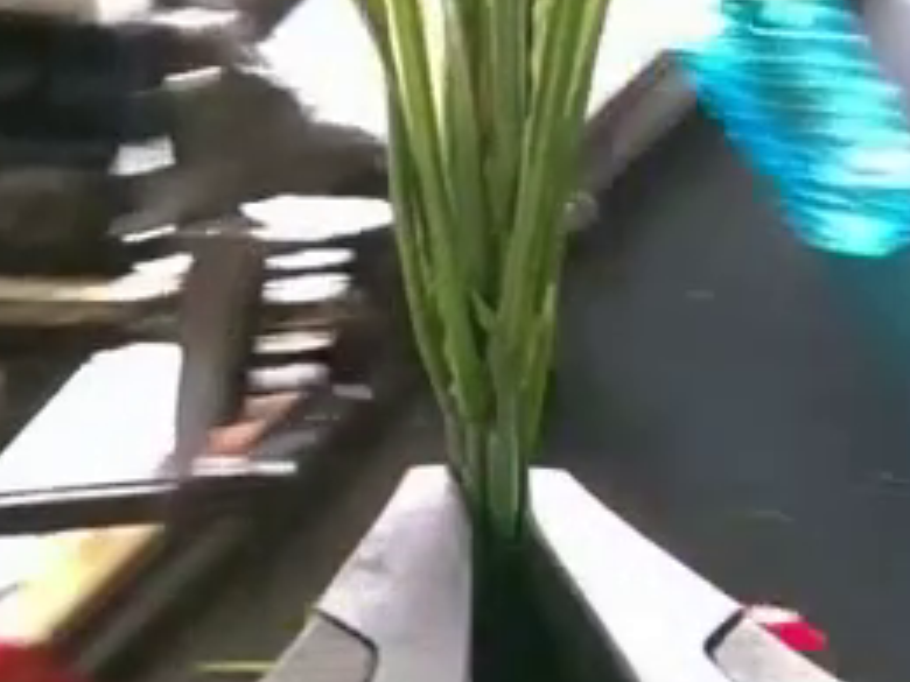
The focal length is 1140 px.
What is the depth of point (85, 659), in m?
0.64
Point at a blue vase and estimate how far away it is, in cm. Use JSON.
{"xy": [796, 89], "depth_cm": 43.6}
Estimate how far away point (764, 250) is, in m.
0.52
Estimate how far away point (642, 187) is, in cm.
61.7
